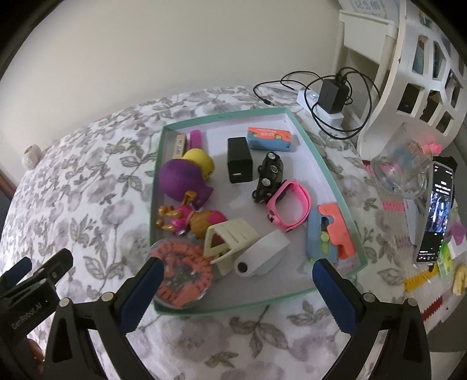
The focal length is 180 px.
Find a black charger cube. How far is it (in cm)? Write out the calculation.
Location: (239, 164)
Edge pixels: (227, 161), (252, 158)
Size in the image = √((252 - 227)² + (161 - 158)²) = 25 px
Real size ≈ 2.9 cm
Distance from the camera = focal length · real size / size in the image = 180 · 2.9 / 25 = 20.9 cm
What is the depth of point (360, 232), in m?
0.198
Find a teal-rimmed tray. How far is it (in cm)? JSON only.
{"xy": [321, 165], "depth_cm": 22.3}
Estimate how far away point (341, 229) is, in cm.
17.9
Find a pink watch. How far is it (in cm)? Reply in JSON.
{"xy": [289, 205], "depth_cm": 21.9}
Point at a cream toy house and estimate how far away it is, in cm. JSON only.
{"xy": [231, 243], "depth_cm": 14.6}
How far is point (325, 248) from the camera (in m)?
0.174
